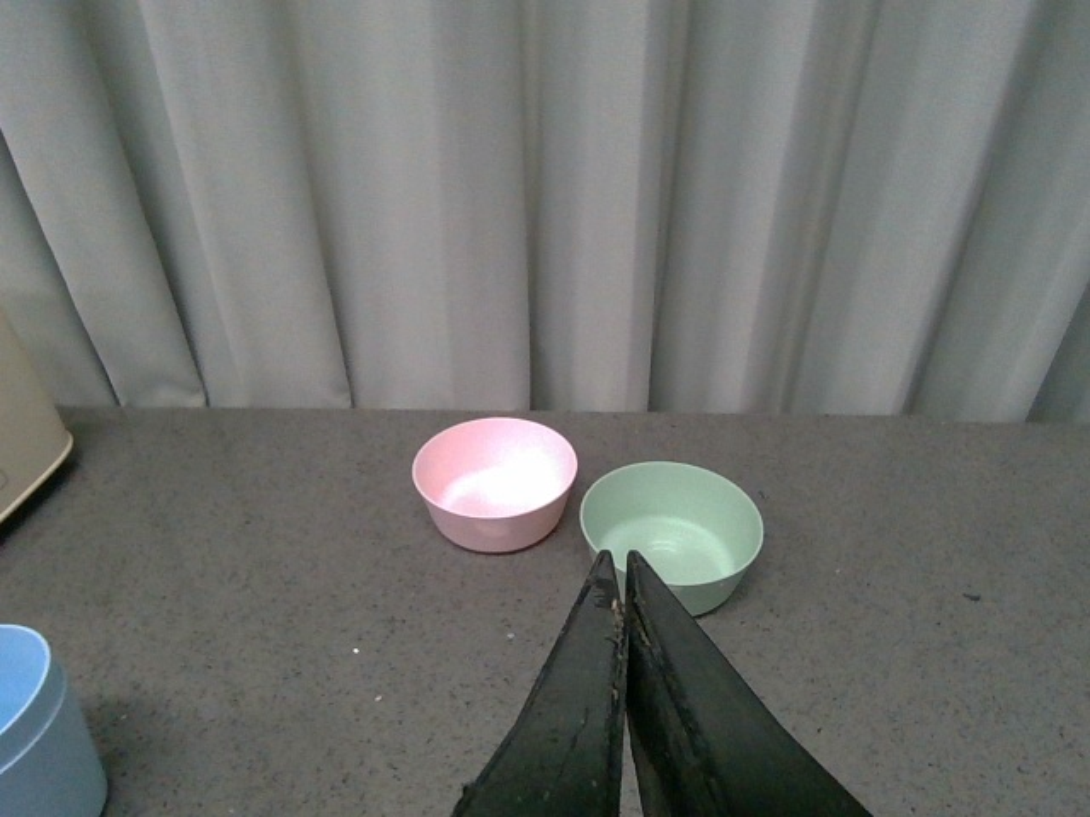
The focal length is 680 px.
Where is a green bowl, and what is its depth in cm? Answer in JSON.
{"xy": [683, 514], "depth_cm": 49.6}
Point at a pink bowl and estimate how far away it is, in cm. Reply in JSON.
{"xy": [494, 477], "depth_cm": 55.0}
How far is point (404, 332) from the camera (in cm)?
61.2
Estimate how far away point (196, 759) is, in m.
0.355
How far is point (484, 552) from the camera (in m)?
0.478
